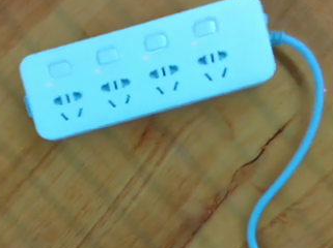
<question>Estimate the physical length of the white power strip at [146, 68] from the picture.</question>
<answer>210 mm</answer>
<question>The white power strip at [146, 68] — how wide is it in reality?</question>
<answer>74 mm</answer>
